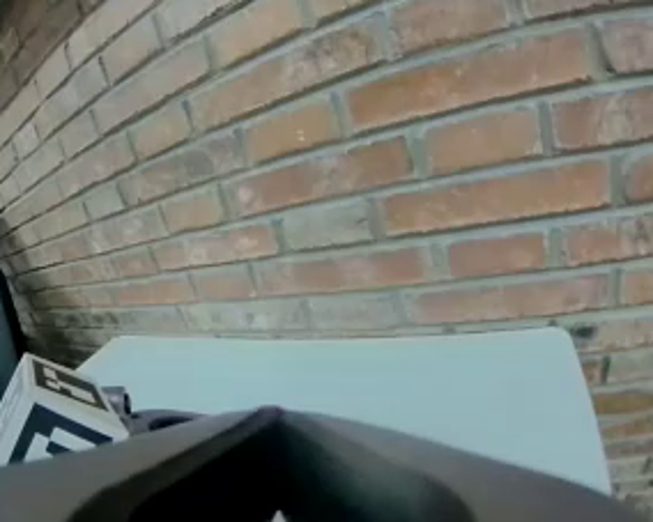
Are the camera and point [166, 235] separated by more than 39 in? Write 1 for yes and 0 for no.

0

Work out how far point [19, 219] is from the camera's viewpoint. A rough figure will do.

63 cm

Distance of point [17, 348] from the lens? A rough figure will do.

58 cm

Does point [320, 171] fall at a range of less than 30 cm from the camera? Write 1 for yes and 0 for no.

0

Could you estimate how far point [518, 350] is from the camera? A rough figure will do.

34 cm

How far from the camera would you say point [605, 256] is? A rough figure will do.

31 cm

